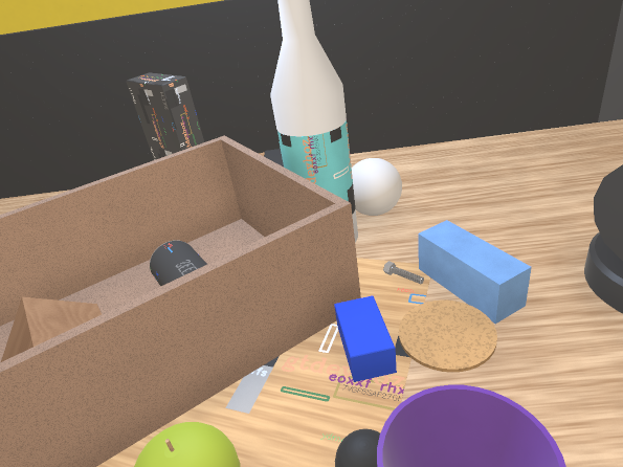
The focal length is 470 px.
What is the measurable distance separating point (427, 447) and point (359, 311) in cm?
15.5

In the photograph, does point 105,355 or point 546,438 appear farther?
point 105,355

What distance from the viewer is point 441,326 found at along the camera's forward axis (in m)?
0.428

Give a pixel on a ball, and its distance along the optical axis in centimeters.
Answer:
[376,186], 56.6 centimeters

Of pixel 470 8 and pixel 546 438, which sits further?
pixel 470 8

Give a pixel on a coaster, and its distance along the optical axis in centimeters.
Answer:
(447,336), 41.6 centimeters

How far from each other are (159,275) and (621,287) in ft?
1.445

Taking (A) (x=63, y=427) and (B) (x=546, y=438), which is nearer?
(B) (x=546, y=438)

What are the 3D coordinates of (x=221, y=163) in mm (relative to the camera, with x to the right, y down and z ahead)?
(-116, -89, 601)

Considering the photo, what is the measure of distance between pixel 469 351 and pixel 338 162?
0.230m

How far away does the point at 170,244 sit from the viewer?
517 millimetres

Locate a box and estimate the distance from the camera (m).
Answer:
[165,112], 0.661 m

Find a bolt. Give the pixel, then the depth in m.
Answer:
(401, 272), 0.493 m

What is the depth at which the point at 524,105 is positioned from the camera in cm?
84.8

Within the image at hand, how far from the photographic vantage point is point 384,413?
14.36 inches

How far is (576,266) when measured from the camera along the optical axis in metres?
0.476

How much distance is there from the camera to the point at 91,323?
0.320m

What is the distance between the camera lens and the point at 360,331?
0.399m

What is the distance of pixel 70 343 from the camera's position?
311 mm

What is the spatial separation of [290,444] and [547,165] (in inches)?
21.03

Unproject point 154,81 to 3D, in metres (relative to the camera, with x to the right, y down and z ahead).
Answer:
(-0.221, -0.214, 0.660)
